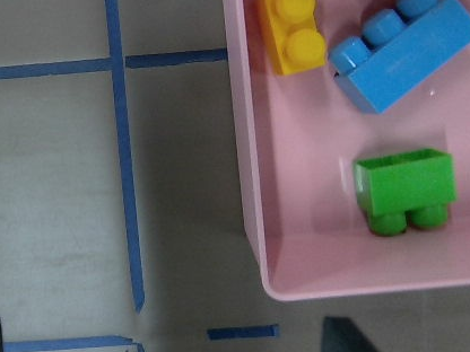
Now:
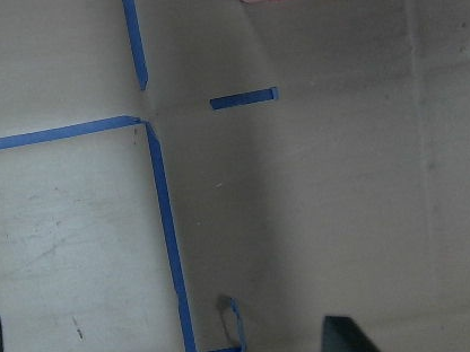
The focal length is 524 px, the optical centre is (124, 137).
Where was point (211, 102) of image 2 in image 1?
[209, 332]
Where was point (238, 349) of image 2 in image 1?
out of view
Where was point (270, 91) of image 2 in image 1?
[271, 329]
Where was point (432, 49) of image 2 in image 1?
[442, 305]
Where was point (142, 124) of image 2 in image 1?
[134, 346]
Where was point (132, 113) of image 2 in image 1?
[125, 334]
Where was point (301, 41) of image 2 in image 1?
hidden
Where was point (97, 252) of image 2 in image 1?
out of view
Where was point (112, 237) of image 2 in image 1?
out of view
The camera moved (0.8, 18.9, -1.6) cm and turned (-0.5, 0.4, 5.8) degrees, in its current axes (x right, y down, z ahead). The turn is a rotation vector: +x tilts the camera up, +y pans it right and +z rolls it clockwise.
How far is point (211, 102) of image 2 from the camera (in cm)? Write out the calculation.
In image 1: (209, 332)
Lens distortion: small
Corrected for the turn = (209, 332) rotated by (0.5, -0.4, -5.8) degrees = (224, 317)
Parallax in y = 317 - 102 = 215 px
Pixels from centre = 317 - 137 = 180 px
Depth = (focal length · move down - pixels from centre · move ahead) / parallax = (524 · 18.9 - 180 · (-1.6)) / 215 = (9903.6 - (-288)) / 215 = 10191.6 / 215 = 47.4 cm
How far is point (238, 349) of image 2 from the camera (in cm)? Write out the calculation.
In image 1: out of view, so can't triangulate
Depth by eye ≈ 50.2 cm
